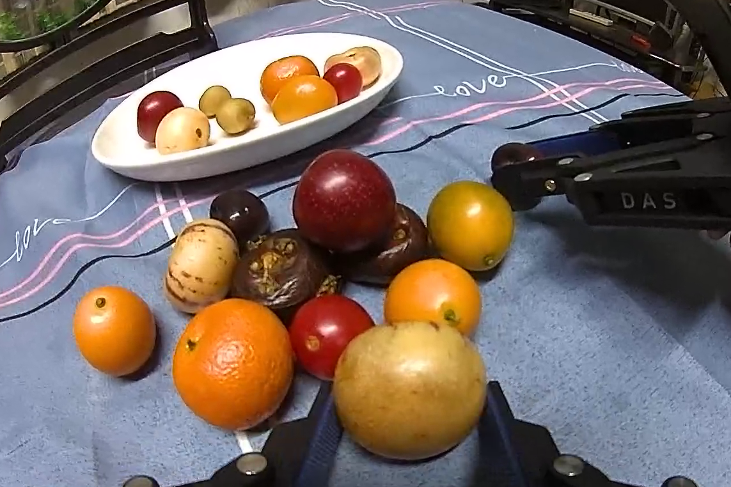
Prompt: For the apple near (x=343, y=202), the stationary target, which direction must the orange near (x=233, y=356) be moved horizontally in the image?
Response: right

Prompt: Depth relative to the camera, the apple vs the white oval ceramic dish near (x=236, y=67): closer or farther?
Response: closer

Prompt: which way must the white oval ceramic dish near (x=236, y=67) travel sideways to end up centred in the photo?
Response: right

